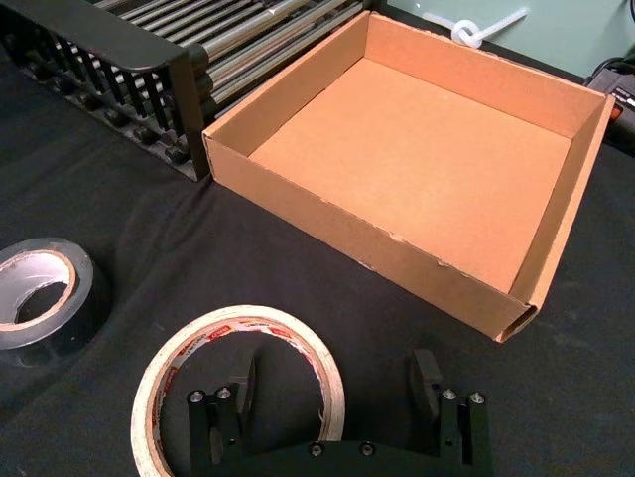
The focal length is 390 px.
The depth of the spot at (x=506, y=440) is 17.2 centimetres.
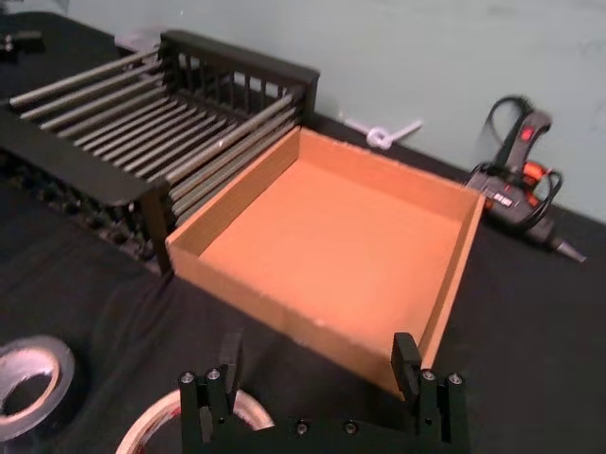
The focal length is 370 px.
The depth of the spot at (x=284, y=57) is 49.0 centimetres.
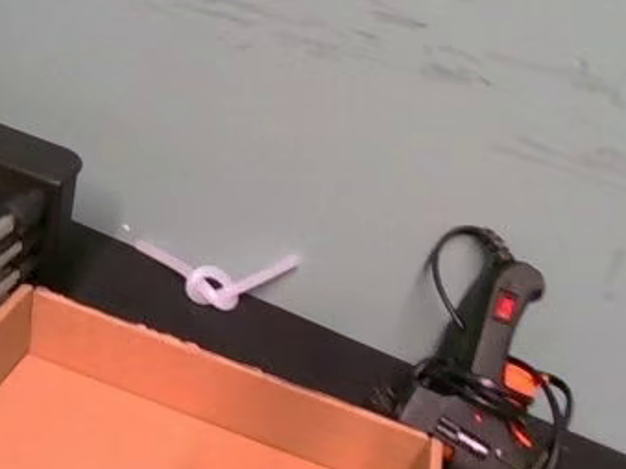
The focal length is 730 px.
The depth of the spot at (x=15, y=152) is 32.2 centimetres.
